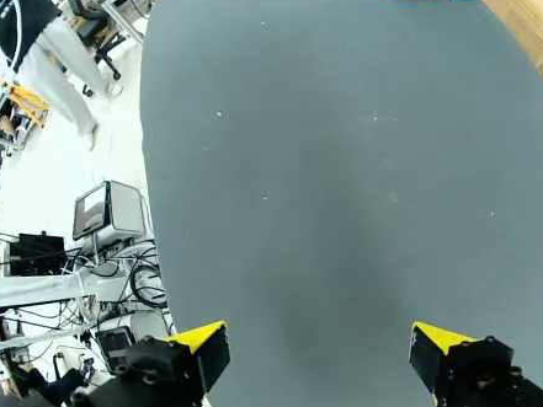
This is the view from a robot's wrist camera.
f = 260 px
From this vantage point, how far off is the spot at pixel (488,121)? ~24.5 centimeters.
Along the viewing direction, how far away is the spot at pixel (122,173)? ~139.5 centimeters.
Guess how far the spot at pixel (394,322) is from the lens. ~23.5 centimeters.
